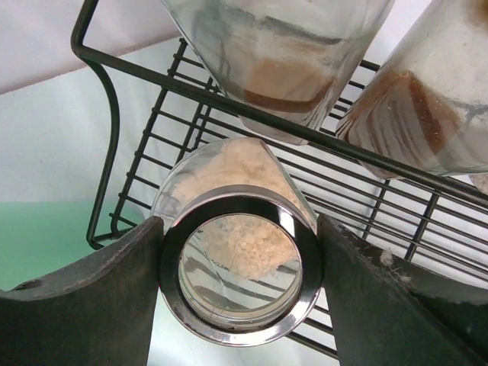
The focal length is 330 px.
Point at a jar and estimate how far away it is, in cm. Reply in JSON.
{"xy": [241, 271], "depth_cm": 12.3}
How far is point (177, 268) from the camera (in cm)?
8.6
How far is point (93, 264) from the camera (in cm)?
8.2
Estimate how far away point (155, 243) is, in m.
0.120
